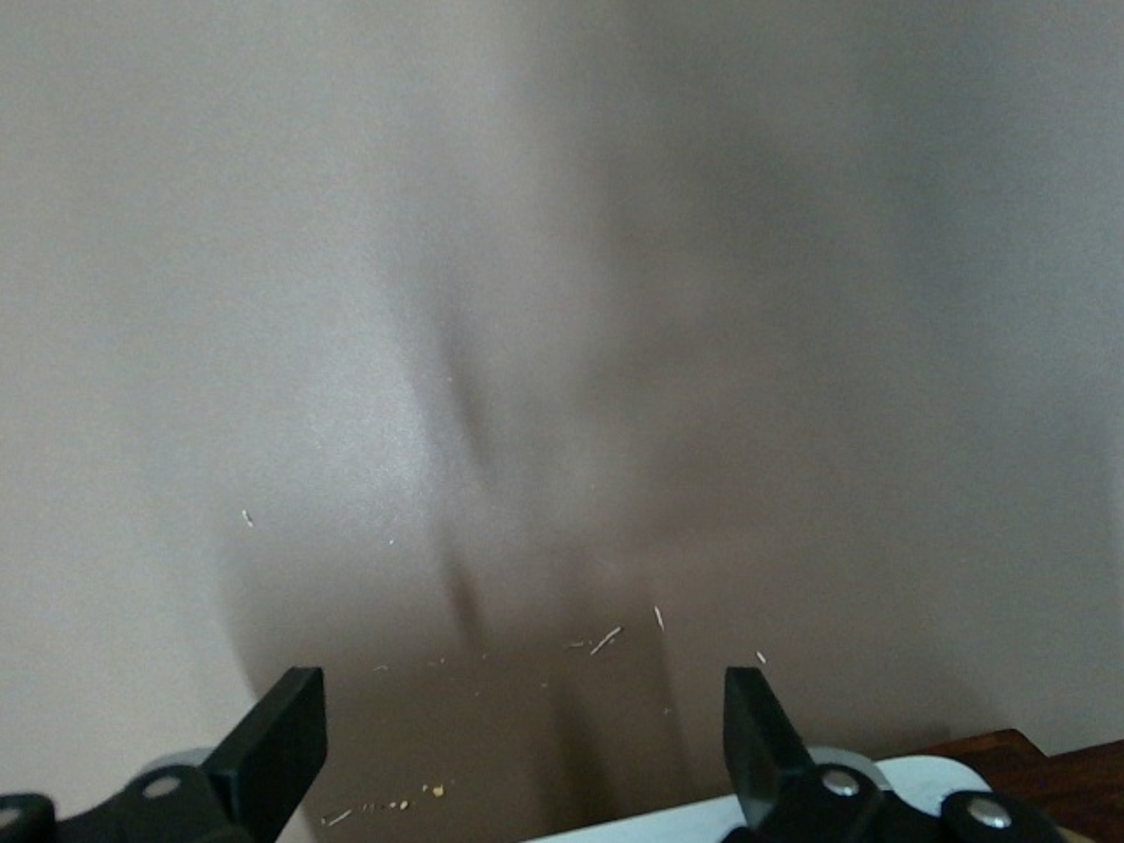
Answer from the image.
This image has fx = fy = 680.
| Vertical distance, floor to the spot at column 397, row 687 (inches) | 0.0 |
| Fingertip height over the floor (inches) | 4.2 |
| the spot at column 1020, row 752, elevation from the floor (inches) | 0.6 |
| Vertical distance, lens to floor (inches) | 10.1 |
